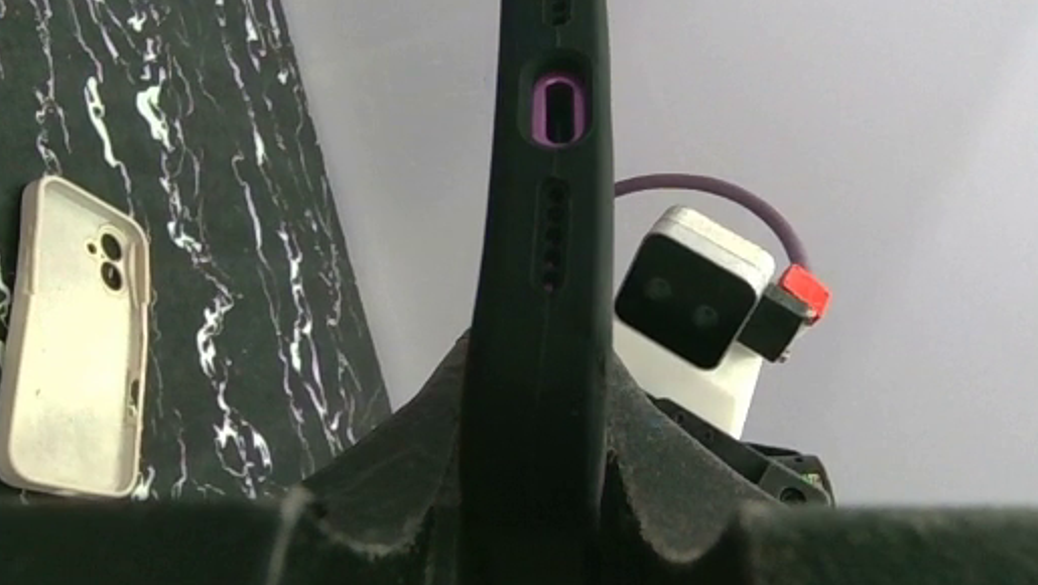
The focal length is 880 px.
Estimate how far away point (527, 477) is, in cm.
8.4
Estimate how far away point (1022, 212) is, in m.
0.701
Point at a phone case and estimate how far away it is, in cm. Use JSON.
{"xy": [547, 160], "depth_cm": 8.9}
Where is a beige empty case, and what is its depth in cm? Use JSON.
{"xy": [75, 337], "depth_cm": 41.6}
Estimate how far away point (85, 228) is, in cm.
44.6
